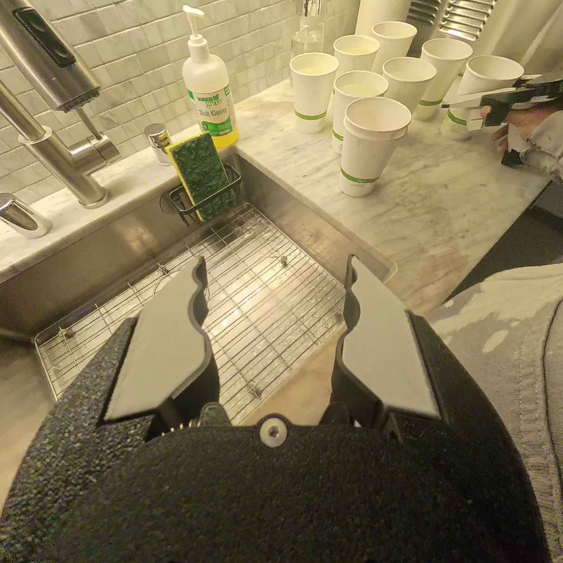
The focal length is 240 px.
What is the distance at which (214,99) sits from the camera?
42.4cm

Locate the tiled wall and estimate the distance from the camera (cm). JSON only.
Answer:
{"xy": [137, 45], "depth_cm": 40.0}

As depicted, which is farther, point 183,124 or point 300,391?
point 183,124

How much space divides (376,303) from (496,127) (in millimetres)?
682

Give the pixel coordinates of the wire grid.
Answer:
[243,292]

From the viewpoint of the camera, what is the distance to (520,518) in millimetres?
44

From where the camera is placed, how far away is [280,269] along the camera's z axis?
0.564m

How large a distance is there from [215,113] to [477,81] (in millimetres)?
463

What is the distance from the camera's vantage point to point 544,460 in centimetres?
11.2

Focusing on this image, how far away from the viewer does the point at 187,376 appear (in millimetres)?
68

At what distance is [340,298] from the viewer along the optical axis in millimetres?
518

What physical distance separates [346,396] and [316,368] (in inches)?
9.19

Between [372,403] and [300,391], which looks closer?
[372,403]

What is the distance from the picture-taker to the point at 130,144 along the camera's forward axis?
48.8cm

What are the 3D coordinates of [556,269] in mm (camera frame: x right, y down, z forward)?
(212, -10, 183)

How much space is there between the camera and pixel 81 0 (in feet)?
1.094

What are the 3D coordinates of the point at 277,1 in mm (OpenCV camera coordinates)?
(-8, -587, 496)

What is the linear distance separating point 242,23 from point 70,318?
708 millimetres

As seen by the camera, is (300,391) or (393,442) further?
(300,391)

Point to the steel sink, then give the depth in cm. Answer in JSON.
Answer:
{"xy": [91, 262], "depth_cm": 47.1}

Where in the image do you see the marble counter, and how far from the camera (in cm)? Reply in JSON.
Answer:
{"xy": [426, 213], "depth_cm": 40.5}
